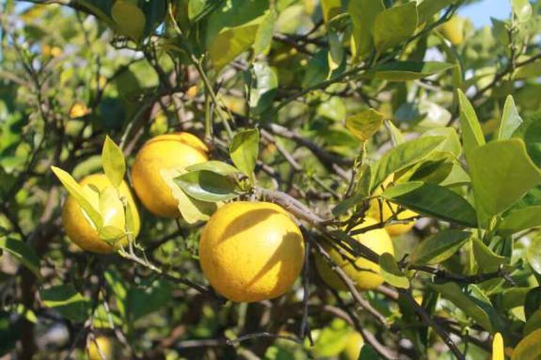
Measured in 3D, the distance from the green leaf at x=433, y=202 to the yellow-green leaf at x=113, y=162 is twenty-four centimetres.
